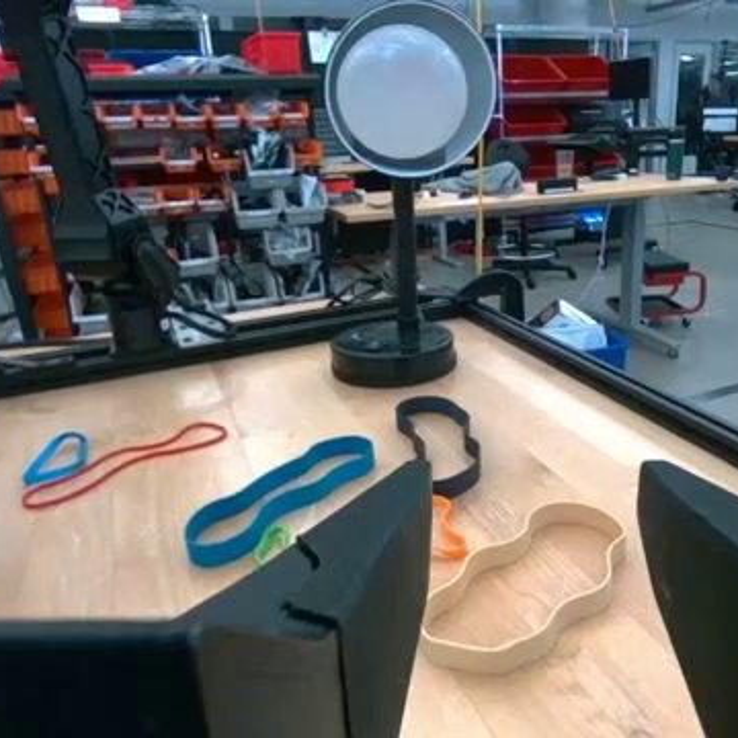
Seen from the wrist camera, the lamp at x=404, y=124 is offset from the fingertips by 2.3 in left.
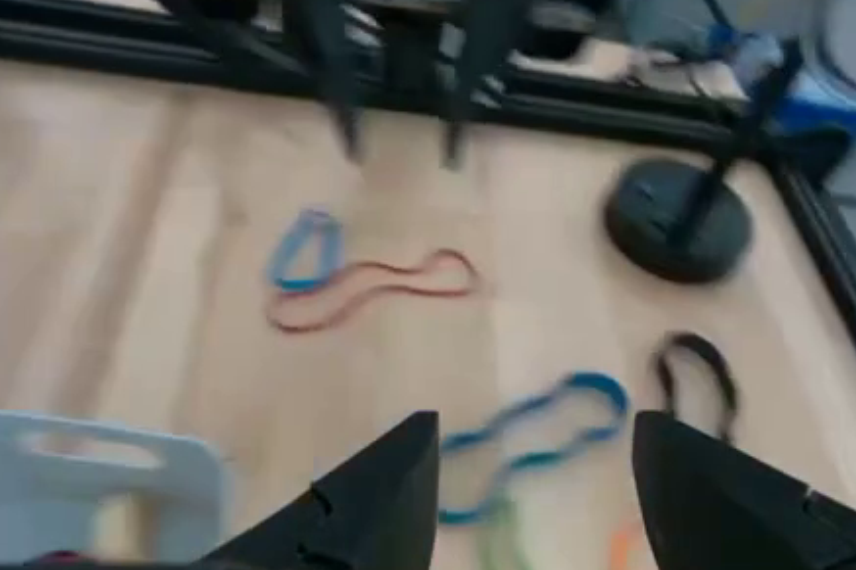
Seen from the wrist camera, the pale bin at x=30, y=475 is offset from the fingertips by 8.6 in left.
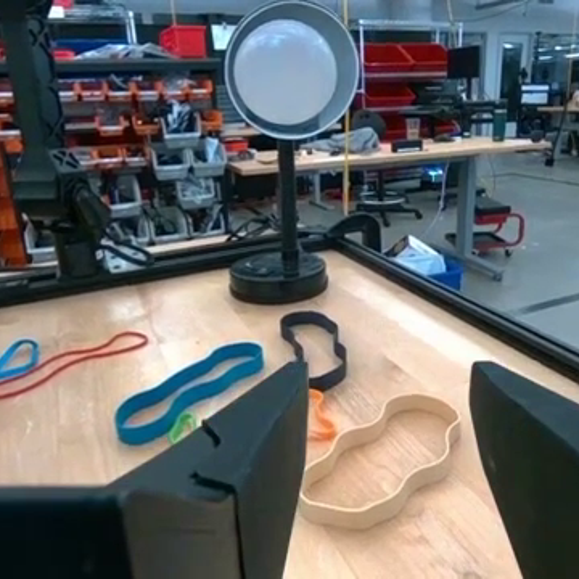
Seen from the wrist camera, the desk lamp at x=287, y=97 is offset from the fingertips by 2.3 in left.
